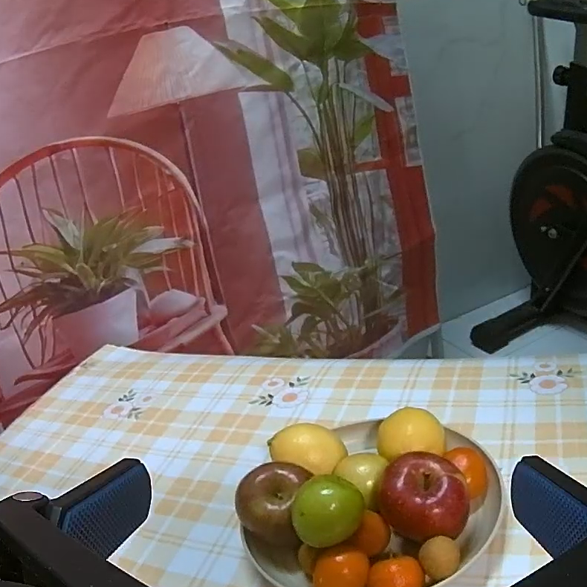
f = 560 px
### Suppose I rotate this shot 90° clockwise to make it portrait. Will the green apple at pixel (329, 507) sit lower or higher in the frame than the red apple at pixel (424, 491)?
higher

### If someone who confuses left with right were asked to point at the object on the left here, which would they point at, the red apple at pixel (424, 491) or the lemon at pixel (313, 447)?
the red apple

